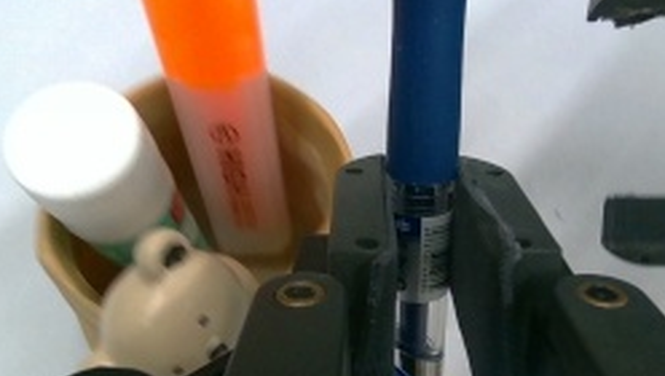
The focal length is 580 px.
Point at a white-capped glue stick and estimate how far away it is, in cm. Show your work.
Location: (81, 154)
Opposite edges: (41, 207), (147, 129)
Span in pixels = sqrt((147 - 41)^2 + (207 - 129)^2) = 132 px
Actual span: about 2.5 cm
Depth = focal length * actual span / span in pixels = 580 * 2.5 / 132 = 11.0 cm
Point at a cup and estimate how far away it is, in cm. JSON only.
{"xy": [315, 132], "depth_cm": 15.9}
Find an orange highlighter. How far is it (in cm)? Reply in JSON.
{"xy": [202, 52], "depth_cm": 12.8}
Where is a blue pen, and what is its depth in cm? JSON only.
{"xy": [427, 81], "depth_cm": 9.4}
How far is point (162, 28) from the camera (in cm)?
12.4
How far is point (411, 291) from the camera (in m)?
0.098
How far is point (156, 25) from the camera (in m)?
0.124
